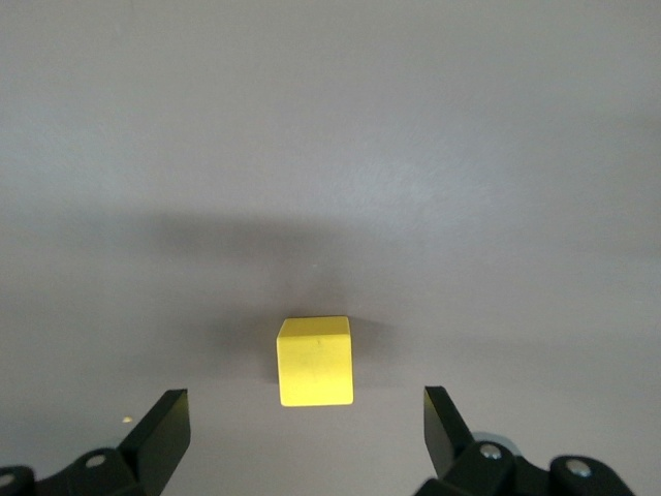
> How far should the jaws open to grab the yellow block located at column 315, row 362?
About 4.8 centimeters
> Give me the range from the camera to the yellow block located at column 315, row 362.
About 25.6 centimeters
